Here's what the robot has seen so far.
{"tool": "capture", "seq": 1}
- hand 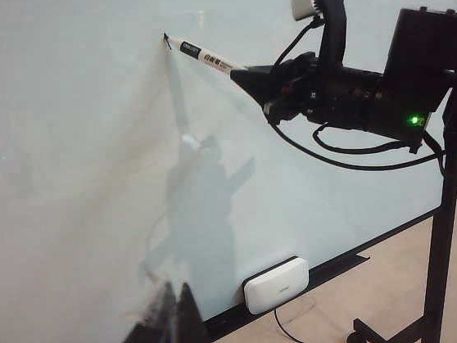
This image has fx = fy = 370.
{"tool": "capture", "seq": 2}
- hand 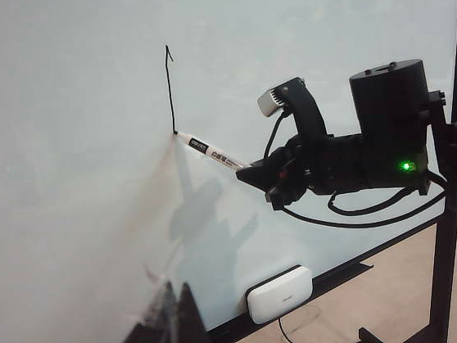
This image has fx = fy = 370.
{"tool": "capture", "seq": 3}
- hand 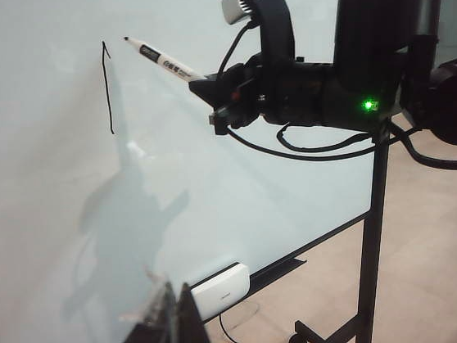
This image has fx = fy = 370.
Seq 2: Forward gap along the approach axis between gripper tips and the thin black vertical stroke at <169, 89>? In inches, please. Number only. 15.9
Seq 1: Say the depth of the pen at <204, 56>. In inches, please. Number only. 18.1
